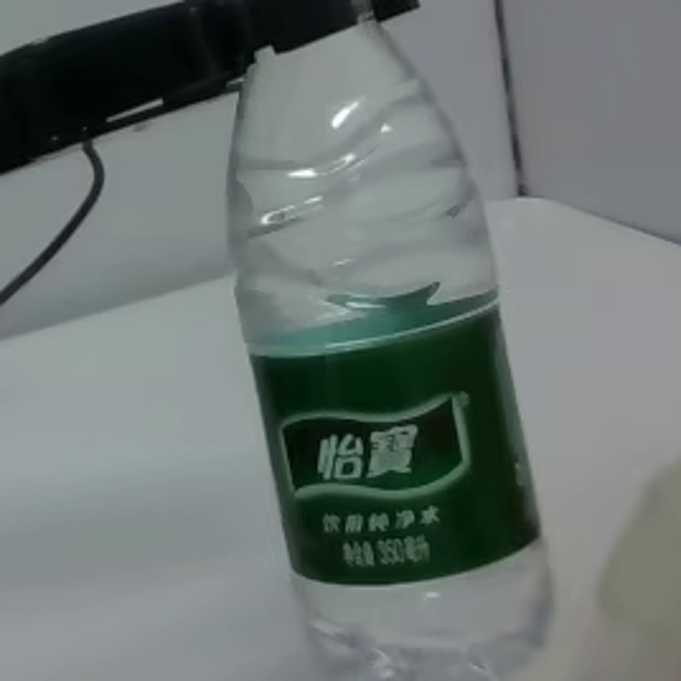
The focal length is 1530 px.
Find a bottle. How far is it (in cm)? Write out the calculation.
Pixel: (351, 202)
Endpoints: (242, 327), (495, 281)
Size in the image = √((495 - 242)² + (327 - 281)²) = 257 px
True size ≈ 6.1 cm
Distance from the camera = focal length · true size / size in the image = 1530 · 6.1 / 257 = 36.3 cm
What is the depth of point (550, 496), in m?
0.585
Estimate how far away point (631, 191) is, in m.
0.846
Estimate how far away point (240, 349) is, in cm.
79.5
